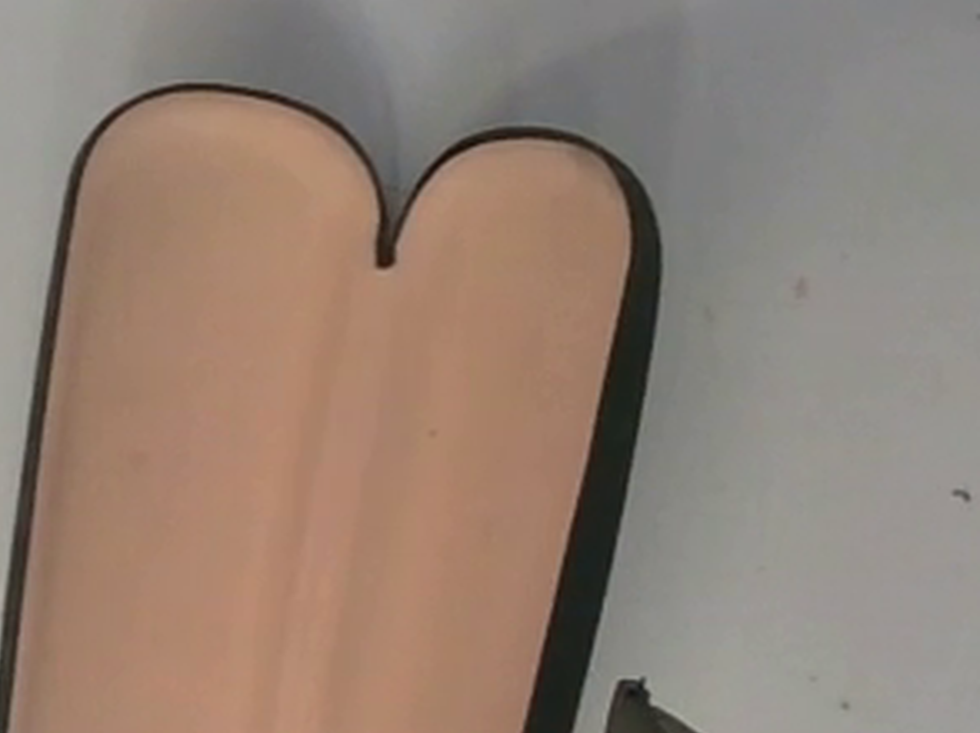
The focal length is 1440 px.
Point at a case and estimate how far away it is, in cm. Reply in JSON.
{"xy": [321, 538], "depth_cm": 28.6}
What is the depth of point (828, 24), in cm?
25.1
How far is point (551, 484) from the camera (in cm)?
24.6
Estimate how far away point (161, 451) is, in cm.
26.2
